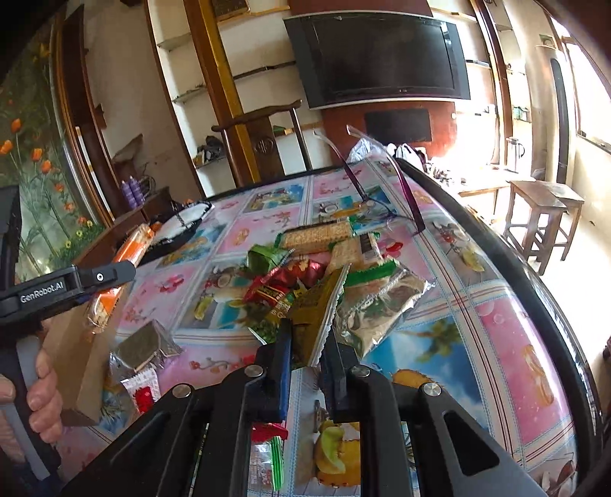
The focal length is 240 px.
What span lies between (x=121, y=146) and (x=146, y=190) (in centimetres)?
52.4

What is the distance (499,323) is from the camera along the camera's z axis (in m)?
0.134

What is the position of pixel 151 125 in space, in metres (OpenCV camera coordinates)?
(-1.146, -1.054, 1.281)

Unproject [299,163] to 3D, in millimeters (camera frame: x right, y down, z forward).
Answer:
(-16, -695, 1519)

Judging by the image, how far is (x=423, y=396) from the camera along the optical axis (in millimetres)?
60

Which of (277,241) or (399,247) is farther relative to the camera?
(277,241)

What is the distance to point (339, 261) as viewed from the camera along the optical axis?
198 mm

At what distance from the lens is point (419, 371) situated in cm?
14.0

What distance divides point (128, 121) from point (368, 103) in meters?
1.829

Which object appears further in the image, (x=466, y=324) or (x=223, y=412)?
(x=466, y=324)

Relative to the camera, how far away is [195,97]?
3.841ft

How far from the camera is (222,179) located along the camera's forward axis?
1.523m

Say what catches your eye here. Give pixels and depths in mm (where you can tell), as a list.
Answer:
- dark packet (145, 344): 195 mm
- flowered plastic cover (496, 325): 134 mm
- open cardboard box (80, 355)
- olive-green snack packet (313, 306): 111 mm
- silver packet (382, 306): 170 mm

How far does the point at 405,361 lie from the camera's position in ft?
0.496

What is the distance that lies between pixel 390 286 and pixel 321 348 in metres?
0.113

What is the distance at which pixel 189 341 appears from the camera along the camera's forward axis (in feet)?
0.715

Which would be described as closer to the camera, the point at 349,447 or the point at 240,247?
the point at 349,447

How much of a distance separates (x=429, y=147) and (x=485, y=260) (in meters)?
1.699
